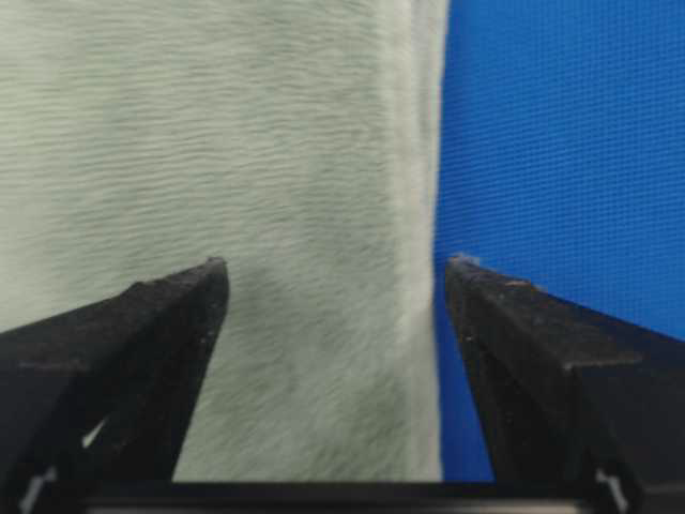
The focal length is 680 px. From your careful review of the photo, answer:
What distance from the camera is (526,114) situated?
16.7 cm

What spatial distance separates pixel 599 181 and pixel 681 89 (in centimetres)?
2.7

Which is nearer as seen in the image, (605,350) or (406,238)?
(605,350)

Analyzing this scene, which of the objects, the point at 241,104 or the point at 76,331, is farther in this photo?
the point at 241,104

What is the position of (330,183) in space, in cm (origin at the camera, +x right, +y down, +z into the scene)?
(0.0, -1.8, 17.5)

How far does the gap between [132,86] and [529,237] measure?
0.109 m

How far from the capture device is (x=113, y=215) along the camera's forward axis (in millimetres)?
181

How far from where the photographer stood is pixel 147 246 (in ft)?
0.596

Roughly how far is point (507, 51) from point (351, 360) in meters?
0.088

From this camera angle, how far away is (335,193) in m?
0.176

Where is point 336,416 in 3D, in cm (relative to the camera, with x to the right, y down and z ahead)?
(0.2, 4.4, 18.5)

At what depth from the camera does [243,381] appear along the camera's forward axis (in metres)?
0.187

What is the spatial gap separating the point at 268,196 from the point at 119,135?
4.2 centimetres

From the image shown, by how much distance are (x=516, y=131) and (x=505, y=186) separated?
14 mm

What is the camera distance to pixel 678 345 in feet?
0.331

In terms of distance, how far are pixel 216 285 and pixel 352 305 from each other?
42 millimetres

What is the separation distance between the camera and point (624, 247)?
0.169 metres

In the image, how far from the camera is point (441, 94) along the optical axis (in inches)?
6.71

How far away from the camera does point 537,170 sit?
170mm

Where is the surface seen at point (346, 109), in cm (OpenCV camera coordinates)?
(0.4, -3.6, 17.0)

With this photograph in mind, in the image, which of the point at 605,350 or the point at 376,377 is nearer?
the point at 605,350
